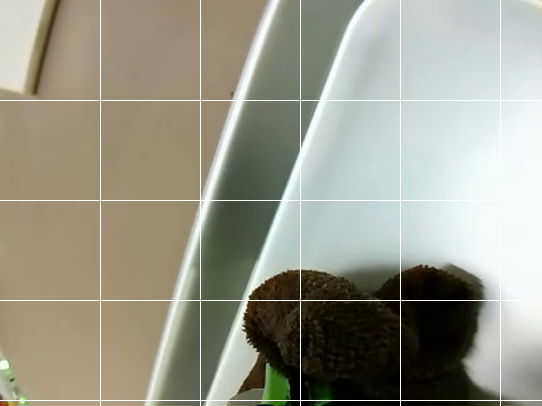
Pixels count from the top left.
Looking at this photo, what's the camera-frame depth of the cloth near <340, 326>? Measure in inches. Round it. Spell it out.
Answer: Five inches.
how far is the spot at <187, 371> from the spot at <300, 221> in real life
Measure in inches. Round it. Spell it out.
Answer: Three inches.
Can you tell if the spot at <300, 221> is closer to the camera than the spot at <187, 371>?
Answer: Yes.
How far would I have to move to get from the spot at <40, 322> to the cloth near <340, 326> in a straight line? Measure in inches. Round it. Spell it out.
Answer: Thirteen inches.
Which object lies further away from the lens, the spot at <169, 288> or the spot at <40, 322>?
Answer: The spot at <40, 322>.
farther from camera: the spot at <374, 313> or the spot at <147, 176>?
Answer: The spot at <147, 176>.
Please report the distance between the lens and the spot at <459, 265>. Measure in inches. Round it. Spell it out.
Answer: Five inches.
